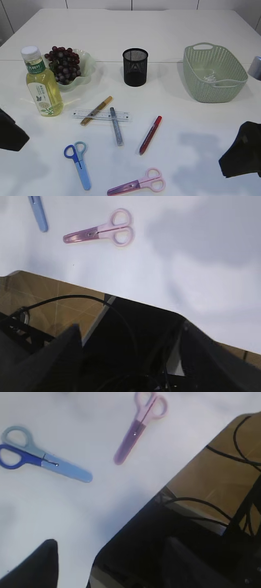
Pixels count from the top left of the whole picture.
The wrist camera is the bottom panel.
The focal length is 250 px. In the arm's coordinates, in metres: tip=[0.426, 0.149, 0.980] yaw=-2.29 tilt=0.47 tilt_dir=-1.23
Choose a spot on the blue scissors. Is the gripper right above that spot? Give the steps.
Blue scissors: at (40, 460)
Spot straight below the gripper: (68, 520)
Error right in the picture: about -0.037 m
Error up in the picture: about 0.077 m
Picture right, in the arm's axes = (cos(yaw), sin(yaw)) = (cos(-2.29), sin(-2.29)) = (-0.659, -0.752)
Picture up, in the arm's axes = (-sin(yaw), cos(yaw)) = (0.752, -0.659)
Move = error right * picture right + error up * picture up = -0.037 * (-0.659, -0.752) + 0.077 * (0.752, -0.659) = (0.082, -0.023) m
Target = tip + move = (0.426, 0.149) + (0.082, -0.023) = (0.508, 0.126) m
Length of the move = sqrt(0.082^2 + (-0.023)^2) = 0.085 m
Lined up (within 0.02 m)? 0.085 >= 0.02, so no
